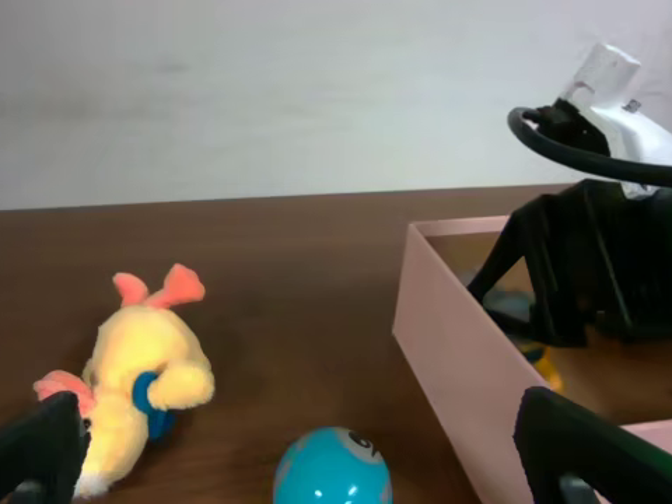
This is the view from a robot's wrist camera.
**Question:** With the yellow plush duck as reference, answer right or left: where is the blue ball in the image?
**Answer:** Right.

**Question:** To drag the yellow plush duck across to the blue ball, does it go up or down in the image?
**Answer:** Down.

